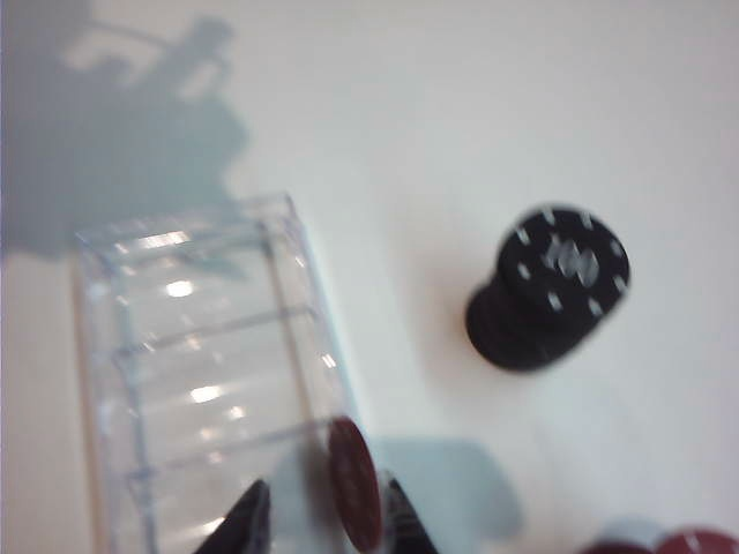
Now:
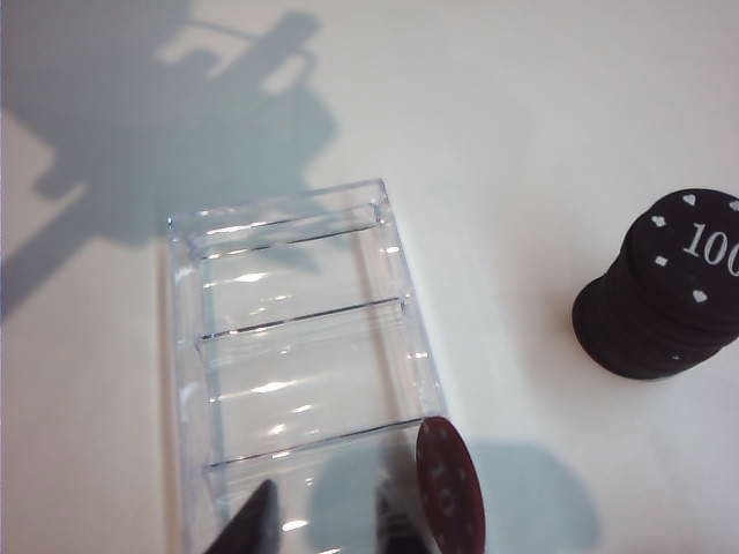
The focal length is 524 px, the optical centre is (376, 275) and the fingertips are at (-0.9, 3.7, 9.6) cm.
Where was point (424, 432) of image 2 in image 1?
[332, 432]
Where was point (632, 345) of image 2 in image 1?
[510, 344]
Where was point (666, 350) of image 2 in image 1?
[537, 348]
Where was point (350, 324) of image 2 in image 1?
[264, 332]
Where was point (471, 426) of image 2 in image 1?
[379, 423]
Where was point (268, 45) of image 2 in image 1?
[181, 52]
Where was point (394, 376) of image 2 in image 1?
[307, 380]
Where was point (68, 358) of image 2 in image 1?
out of view
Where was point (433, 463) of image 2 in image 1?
[340, 460]
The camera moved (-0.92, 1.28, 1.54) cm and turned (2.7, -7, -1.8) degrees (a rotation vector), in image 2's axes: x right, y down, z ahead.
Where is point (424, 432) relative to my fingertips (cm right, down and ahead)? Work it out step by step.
Match in image 1: (332, 432)
Lens distortion: small
Corrected for the turn = (332, 432) rotated by (-2.7, 7, 1.8) degrees = (391, 458)
Shift in x = 391 − 424 = -33 px
Pixels from centre = 391 − 376 = 15 px
Depth = (focal length × move right − pixels from centre × move ahead) ÷ shift = (524 × (-0.92) − 15 × 1.54) ÷ (-33) = (-482.08 − 23.1) ÷ (-33) = -505.18 ÷ (-33) = 15.3 cm
Right of the camera = (x − centre x) × depth ÷ focal length = (424 − 376) × 15.3 ÷ 524 = 1.4 cm
Down from the camera = (y − centre y) × depth ÷ focal length = (432 − 275) × 15.3 ÷ 524 = 4.6 cm
Offset = (right, down, depth) − fingertips = (1.4, 4.6, 15.3) − (-0.9, 3.7, 9.6) = (2.3, 0.9, 5.7) cm
Between the fingers? no
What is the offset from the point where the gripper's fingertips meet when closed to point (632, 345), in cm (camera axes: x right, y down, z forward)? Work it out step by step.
Match in image 1: (510, 344)
Lens distortion: small
Corrected for the turn = (510, 344) rotated by (-2.7, 7, 1.8) degrees = (579, 378)
Shift in x = 579 − 632 = -53 px
Pixels from centre = 579 − 376 = 203 px
Depth = (focal length × move right − pixels from centre × move ahead) ÷ shift = (524 × (-0.92) − 203 × 1.54) ÷ (-53) = (-482.08 − 312.62) ÷ (-53) = -794.7 ÷ (-53) = 15.0 cm
Right of the camera = (x − centre x) × depth ÷ focal length = (632 − 376) × 15.0 ÷ 524 = 7.3 cm
Down from the camera = (y − centre y) × depth ÷ focal length = (345 − 275) × 15.0 ÷ 524 = 2.0 cm
Offset = (right, down, depth) − fingertips = (7.3, 2.0, 15.0) − (-0.9, 3.7, 9.6) = (8.2, -1.7, 5.4) cm
Between the fingers? no
